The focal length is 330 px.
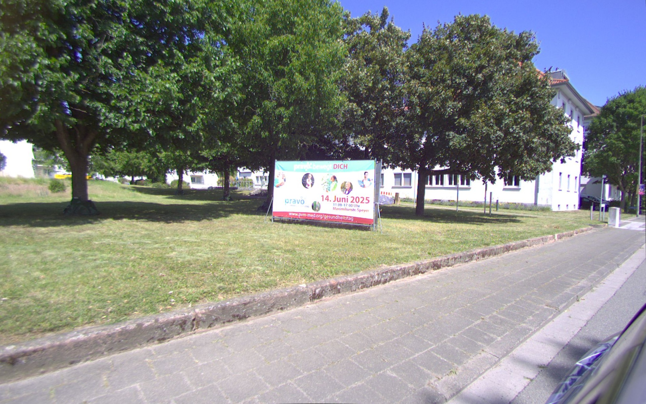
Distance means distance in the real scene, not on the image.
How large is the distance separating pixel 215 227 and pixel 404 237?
5202 millimetres

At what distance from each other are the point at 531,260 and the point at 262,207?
454 inches

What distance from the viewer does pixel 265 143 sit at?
622 inches

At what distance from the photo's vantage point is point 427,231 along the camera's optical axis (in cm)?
957

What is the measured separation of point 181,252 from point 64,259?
5.13 ft

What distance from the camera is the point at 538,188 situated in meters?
28.8

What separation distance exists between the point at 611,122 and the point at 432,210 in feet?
82.7

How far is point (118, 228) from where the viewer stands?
8.27 m

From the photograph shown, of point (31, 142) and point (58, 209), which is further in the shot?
point (58, 209)

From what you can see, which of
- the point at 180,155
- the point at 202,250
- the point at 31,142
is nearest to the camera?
the point at 202,250

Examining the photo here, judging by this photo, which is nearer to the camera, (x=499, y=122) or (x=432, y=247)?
(x=432, y=247)

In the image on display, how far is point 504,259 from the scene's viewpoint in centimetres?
731

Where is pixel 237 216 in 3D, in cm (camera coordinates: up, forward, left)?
(-66, 1223, 298)

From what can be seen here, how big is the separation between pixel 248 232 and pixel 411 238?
410 cm

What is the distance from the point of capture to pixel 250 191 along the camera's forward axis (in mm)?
39990

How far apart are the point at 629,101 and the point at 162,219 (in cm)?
4321

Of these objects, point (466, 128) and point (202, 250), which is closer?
point (202, 250)

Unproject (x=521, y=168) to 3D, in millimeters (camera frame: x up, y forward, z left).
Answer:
(1439, 16657, -10087)

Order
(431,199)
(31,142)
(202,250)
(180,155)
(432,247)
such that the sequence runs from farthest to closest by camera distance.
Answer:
(431,199)
(180,155)
(31,142)
(432,247)
(202,250)

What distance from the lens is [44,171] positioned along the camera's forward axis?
28070 millimetres

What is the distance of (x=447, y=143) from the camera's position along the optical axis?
14.4m

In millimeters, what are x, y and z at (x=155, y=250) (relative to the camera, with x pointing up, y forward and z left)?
(-846, 5582, 2732)

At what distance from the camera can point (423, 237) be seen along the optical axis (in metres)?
8.25
